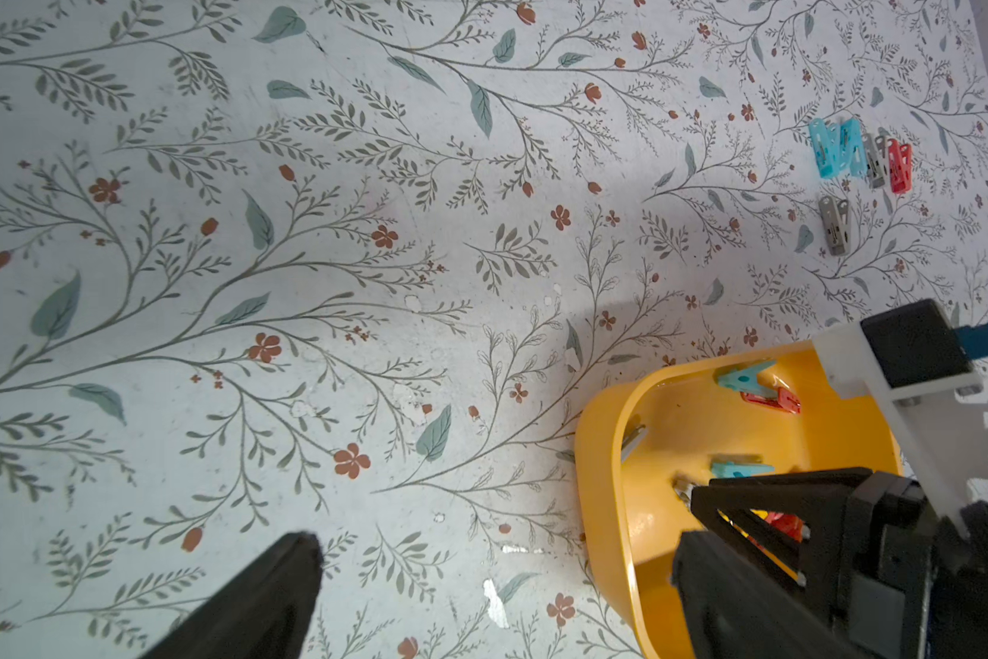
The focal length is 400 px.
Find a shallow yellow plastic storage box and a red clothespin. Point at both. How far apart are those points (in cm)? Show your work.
Shallow yellow plastic storage box: pixel (700, 421), depth ≈ 31.3 cm
Red clothespin: pixel (899, 150), depth ≈ 44.9 cm
Difference in the image plane ≈ 38.5 cm
Depth difference = 44.9 - 31.3 = 13.6 cm
Straight-line distance = √(difference in the image plane² + depth difference²) = √(38.5² + 13.6²) = 40.8 cm
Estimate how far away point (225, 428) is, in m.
0.21
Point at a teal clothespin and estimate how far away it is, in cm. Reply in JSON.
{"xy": [740, 381], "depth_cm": 32.1}
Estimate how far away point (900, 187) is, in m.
0.44
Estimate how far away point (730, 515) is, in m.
0.23
